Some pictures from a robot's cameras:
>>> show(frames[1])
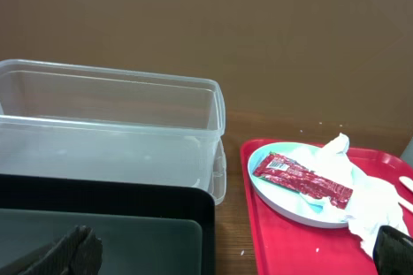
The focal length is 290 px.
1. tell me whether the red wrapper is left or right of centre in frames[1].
right
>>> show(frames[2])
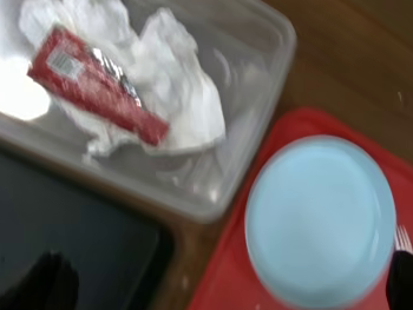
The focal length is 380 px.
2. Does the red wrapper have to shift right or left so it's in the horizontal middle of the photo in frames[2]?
right
